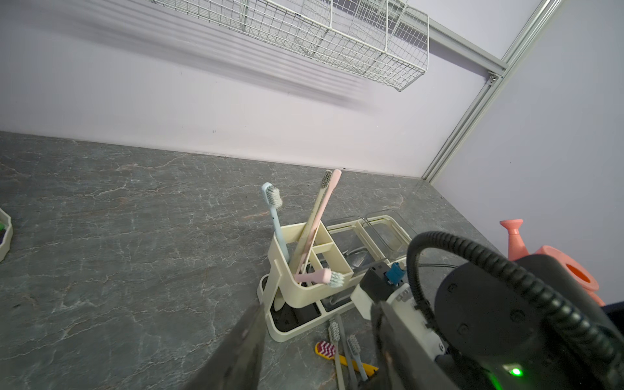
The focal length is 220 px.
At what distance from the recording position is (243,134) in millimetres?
547

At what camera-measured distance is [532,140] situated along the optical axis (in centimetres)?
62.4

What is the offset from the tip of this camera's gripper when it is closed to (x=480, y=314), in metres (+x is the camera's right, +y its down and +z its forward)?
(0.073, 0.000, 0.001)

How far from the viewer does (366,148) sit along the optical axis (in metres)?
0.705

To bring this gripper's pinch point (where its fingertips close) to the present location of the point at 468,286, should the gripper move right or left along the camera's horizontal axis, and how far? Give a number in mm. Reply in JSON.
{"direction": "right", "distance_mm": 75}

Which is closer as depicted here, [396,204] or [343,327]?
[343,327]

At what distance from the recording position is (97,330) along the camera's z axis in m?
0.228

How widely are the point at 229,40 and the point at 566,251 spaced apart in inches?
36.20

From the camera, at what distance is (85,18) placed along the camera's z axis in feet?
1.156

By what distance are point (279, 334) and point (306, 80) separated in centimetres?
48.9

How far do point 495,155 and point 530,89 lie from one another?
0.186m

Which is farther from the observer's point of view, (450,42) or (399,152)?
(399,152)

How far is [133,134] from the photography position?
18.33 inches

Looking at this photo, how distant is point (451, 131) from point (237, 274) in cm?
83.3

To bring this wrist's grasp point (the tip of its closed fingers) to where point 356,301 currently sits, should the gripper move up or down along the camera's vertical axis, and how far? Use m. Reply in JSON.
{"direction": "down", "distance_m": 0.052}

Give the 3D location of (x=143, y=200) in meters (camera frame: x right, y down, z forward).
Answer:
(-0.283, 0.013, 0.361)

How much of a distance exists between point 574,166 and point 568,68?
243 mm

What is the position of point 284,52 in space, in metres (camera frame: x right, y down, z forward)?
(-0.066, -0.286, 0.477)

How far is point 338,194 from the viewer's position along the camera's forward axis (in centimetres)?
56.6

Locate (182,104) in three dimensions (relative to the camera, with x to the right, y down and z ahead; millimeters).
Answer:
(-282, -175, 466)

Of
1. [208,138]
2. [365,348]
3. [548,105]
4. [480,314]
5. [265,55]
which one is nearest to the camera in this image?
[480,314]

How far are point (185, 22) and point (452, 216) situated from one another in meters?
0.812

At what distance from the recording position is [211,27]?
411 mm

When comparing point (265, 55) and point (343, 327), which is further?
point (265, 55)

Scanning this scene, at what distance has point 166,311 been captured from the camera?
0.259m

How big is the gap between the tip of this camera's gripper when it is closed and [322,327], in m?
0.245

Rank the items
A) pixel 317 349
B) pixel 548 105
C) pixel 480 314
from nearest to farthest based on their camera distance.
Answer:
pixel 480 314 → pixel 317 349 → pixel 548 105
